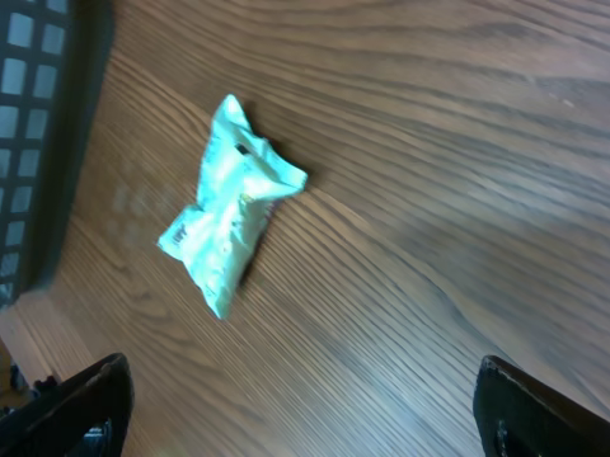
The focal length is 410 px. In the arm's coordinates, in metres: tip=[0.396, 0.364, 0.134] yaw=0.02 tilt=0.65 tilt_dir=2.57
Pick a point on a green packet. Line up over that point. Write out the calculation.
Green packet: pixel (210, 239)
Where the gripper would land: (449, 275)
Error right in the image ≈ -0.141 m
Error up in the image ≈ 0.012 m
Image right, in the arm's axes = (cos(yaw), sin(yaw)) = (cos(0.02), sin(0.02)) = (1.000, 0.020)
Image up, in the arm's axes = (-sin(yaw), cos(yaw)) = (-0.020, 1.000)
Move = error right · image right + error up · image up = -0.141 · (1.000, 0.020) + 0.012 · (-0.020, 1.000) = (-0.141, 0.009) m
New position = tip + move = (0.396, 0.364) + (-0.141, 0.009) = (0.255, 0.373) m
Distance to move = √((-0.141)² + 0.009²) = 0.141 m
Already lined up (within 0.02 m)? 0.141 ≥ 0.02, so no
